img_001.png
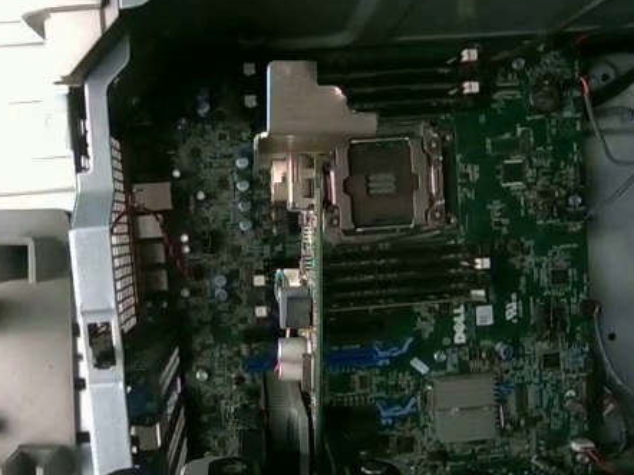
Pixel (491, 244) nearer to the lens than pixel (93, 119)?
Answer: No
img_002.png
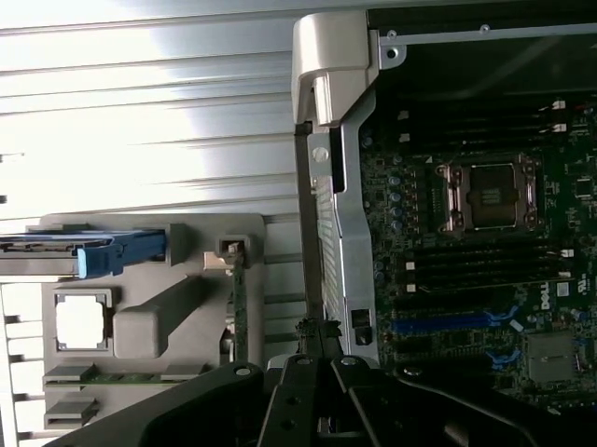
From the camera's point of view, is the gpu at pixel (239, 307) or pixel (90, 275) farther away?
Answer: gpu at pixel (239, 307)
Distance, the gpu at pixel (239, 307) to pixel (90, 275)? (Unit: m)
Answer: 0.123
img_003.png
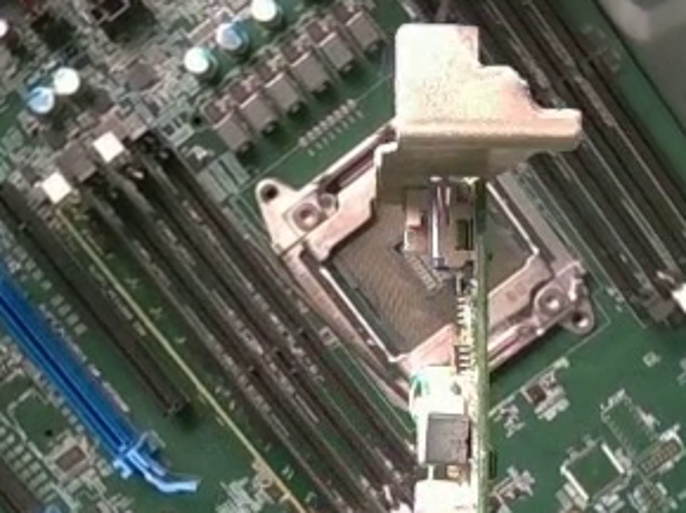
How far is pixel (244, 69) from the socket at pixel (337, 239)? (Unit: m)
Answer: 0.061
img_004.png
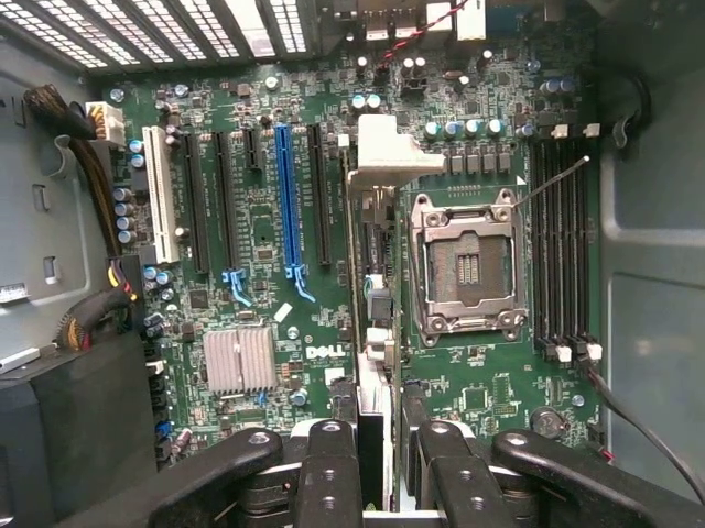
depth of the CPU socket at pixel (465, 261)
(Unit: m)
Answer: 0.289
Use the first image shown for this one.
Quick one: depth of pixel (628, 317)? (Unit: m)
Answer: 0.431
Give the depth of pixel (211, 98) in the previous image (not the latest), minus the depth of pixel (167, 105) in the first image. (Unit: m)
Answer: -0.069
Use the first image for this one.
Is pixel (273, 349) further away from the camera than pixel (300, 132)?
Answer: Yes
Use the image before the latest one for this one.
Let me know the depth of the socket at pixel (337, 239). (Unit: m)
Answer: 0.300
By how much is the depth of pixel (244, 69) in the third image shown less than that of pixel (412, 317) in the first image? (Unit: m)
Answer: 0.092
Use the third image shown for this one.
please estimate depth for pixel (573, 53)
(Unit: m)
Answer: 0.300
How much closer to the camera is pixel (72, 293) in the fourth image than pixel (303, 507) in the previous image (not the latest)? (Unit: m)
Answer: 0.054
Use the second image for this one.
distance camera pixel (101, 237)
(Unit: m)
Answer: 0.241
